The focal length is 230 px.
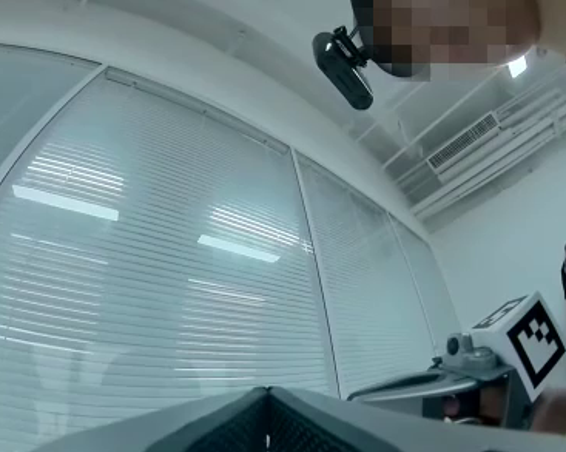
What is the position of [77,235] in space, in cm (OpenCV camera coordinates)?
(-49.5, 0.2, 44.8)

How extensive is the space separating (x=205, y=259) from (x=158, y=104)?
79.1 cm

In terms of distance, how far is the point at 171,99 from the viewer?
40.54 inches

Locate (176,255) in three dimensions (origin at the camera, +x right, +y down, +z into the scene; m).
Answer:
(-0.291, 0.074, 0.595)

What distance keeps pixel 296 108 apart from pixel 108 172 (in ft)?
5.624

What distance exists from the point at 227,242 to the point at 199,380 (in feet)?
1.376

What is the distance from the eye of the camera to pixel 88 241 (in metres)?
0.459

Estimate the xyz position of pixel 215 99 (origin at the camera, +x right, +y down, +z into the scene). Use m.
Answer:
(-0.349, -0.693, 1.187)

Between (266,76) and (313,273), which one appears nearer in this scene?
(313,273)

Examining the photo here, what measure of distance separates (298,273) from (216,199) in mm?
404

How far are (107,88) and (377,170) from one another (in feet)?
8.025

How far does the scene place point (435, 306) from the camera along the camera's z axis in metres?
1.693

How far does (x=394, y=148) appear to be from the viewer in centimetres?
269.4

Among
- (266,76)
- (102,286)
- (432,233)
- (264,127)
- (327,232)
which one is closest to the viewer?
(102,286)

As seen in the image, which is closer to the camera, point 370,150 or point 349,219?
point 349,219

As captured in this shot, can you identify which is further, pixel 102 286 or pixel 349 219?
pixel 349 219

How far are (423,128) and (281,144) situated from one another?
2089 millimetres

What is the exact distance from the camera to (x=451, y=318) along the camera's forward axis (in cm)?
186.7

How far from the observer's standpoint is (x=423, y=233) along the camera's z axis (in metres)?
2.509

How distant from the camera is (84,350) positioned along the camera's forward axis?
1.074ft

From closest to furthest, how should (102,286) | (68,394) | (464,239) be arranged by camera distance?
(68,394), (102,286), (464,239)

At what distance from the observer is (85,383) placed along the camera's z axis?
0.962 ft

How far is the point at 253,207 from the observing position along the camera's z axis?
0.913m
